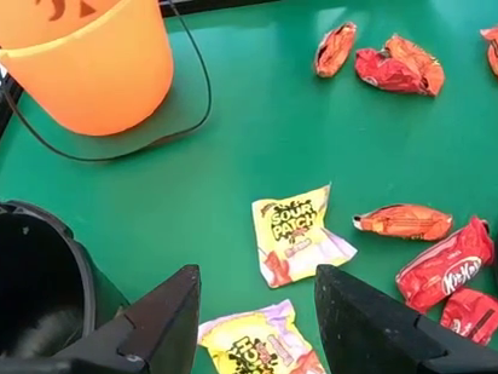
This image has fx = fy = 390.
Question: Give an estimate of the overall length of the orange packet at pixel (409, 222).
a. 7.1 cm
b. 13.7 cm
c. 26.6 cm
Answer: a

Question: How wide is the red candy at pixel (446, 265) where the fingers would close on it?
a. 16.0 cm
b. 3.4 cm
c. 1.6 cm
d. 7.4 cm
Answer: b

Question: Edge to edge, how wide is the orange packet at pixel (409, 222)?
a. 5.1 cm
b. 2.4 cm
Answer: b

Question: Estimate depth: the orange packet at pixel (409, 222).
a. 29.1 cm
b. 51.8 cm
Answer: a

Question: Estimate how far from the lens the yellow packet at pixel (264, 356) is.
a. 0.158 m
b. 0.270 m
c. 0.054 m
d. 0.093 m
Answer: b

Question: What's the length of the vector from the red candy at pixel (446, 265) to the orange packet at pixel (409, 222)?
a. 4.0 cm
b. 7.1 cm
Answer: a

